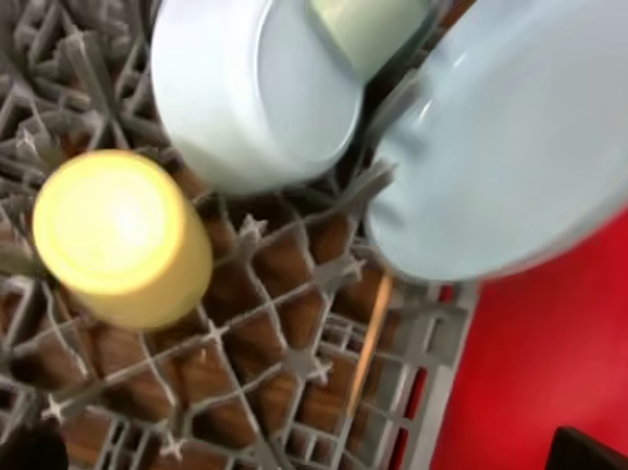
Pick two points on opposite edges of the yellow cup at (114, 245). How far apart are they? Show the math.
Physical size ≈ 5.5 cm
Endpoints: (62, 283), (184, 197)
Apparent size = √((184 - 62)² + (283 - 197)²) = 149 px
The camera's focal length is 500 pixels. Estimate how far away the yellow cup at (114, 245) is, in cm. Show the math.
Distance = focal length × physical size / apparent size = 500 × 5.5 / 149 = 18.5 cm
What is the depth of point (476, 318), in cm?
34.9
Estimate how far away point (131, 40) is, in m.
0.298
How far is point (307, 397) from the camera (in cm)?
31.9
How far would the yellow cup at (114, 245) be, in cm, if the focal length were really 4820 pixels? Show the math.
Distance = focal length × physical size / apparent size = 4820 × 5.5 / 149 = 177.9 cm
